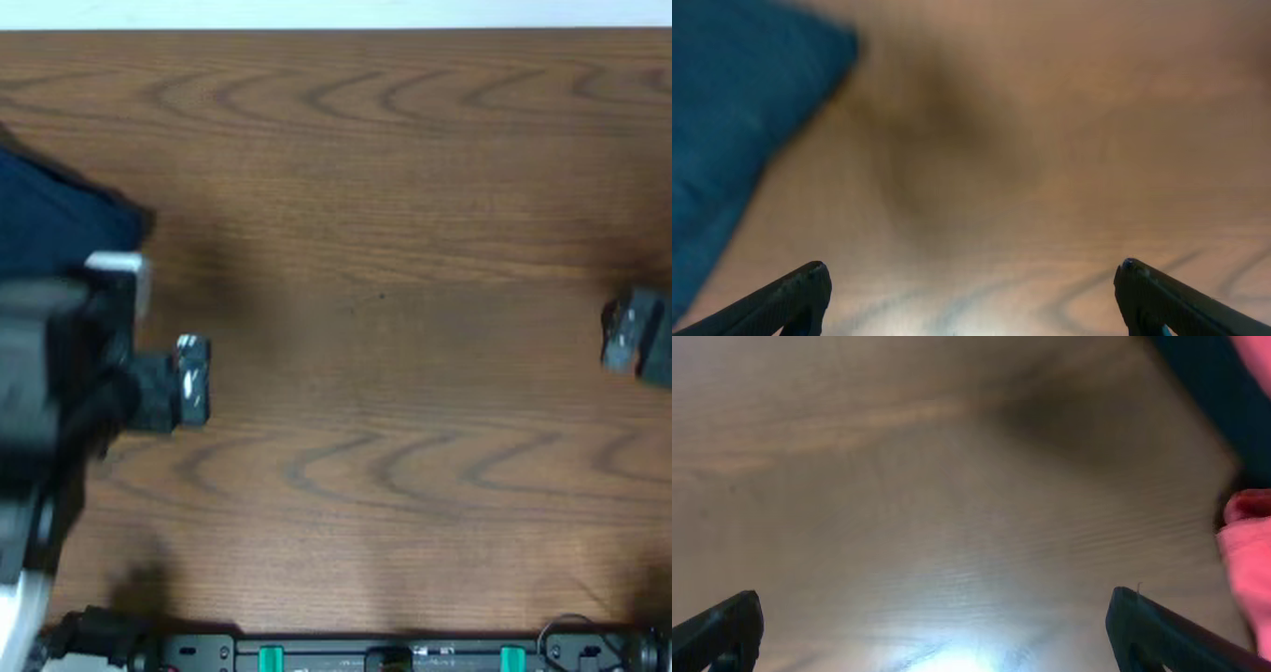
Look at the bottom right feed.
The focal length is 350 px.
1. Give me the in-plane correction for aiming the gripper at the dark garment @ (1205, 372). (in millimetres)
Right: 200 millimeters and up: 43 millimeters.
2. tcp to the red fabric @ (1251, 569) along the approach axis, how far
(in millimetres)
115 millimeters.
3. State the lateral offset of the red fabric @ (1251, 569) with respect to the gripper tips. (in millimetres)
Right: 208 millimeters.
